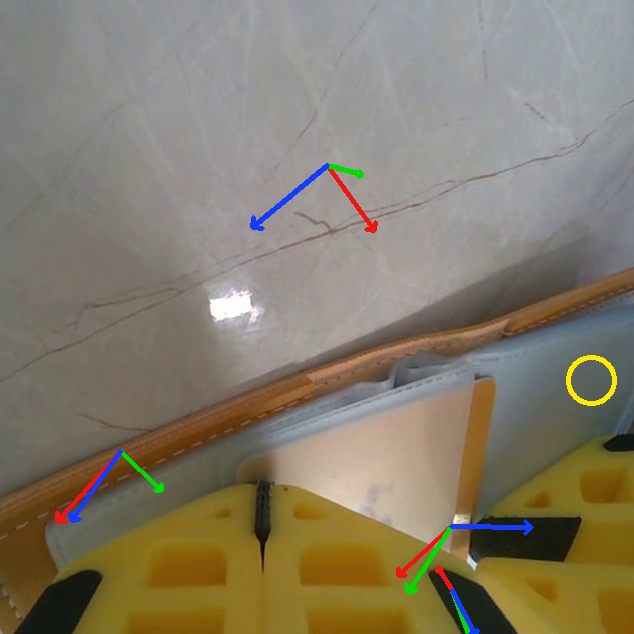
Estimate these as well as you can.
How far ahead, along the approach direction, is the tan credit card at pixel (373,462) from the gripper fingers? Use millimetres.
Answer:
~10 mm
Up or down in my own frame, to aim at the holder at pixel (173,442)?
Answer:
Up
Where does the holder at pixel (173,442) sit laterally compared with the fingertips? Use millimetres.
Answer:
14 mm to the left
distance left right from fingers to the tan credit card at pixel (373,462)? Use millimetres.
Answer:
21 mm to the right
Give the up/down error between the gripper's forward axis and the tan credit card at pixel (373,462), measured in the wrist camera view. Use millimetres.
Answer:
3 mm up
